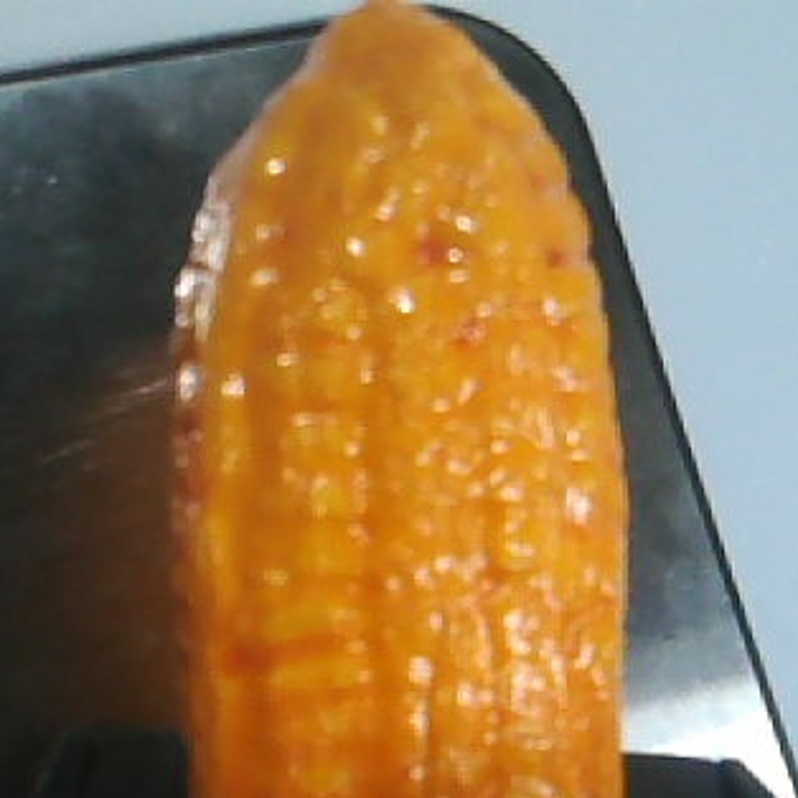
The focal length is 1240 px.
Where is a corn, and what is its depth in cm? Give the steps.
Location: (400, 496)
Edge pixels: (179, 548), (623, 548)
Apparent size = 623 - 179 = 444 px
Physical size ~ 3.4 cm
Distance = focal length * physical size / apparent size = 1240 * 3.4 / 444 = 9.5 cm
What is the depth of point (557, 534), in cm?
9.2
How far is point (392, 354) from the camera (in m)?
0.088
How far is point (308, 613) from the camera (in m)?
0.087
